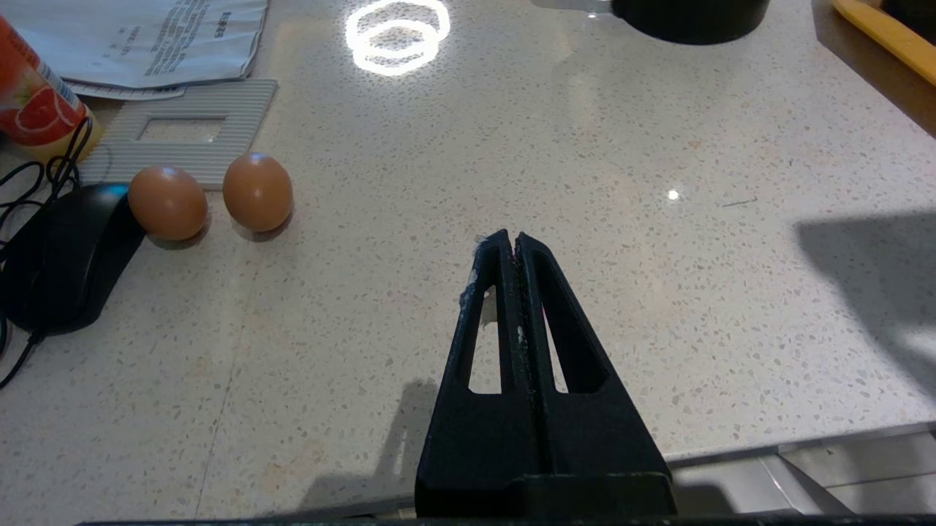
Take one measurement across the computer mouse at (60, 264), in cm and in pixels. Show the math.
Real size ≈ 10.8 cm
Endpoints: (24, 329), (107, 183)
Size in the image = √((107 - 24)² + (329 - 183)²) = 168 px
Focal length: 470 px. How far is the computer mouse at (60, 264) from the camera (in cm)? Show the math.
Depth = focal length × real size / size in the image = 470 × 10.8 / 168 = 30.2 cm
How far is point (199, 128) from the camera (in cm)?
39.6
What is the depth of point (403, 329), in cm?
28.4
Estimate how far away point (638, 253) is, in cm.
30.1
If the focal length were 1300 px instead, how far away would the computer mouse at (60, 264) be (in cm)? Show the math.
Depth = focal length × real size / size in the image = 1300 × 10.8 / 168 = 83.6 cm
